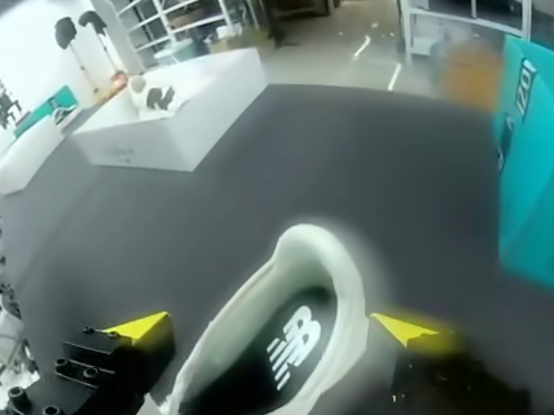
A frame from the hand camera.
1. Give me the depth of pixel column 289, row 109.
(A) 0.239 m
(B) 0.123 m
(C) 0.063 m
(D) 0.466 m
D
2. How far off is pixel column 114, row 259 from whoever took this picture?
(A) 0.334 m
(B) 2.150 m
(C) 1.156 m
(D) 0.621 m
A
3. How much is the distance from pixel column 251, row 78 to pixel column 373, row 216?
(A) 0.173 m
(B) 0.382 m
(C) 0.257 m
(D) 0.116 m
B
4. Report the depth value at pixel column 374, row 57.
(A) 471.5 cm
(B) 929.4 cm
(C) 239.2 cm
C
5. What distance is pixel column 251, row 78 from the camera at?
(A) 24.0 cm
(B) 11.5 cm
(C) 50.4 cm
C
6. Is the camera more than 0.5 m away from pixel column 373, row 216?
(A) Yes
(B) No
B
